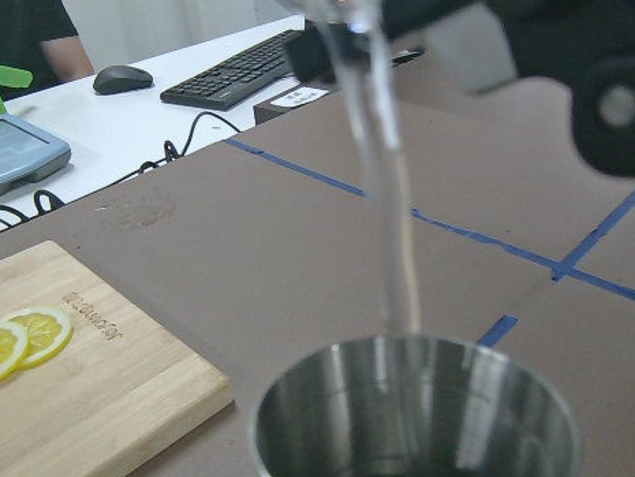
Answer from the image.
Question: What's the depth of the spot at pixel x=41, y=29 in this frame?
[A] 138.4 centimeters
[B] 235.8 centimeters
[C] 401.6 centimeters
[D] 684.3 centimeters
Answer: [A]

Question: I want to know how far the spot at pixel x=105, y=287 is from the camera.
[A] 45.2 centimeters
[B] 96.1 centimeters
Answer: [A]

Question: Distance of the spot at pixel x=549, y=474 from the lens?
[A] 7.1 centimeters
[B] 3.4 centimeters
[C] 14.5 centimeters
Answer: [C]

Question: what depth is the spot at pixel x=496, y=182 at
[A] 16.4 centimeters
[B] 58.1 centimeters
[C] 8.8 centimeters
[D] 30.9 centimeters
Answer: [B]

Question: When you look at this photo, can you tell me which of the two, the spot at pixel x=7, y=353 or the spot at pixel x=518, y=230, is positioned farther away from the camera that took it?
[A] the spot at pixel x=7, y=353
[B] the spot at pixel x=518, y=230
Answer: [B]

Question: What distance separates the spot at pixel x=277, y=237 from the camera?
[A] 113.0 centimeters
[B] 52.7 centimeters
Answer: [B]

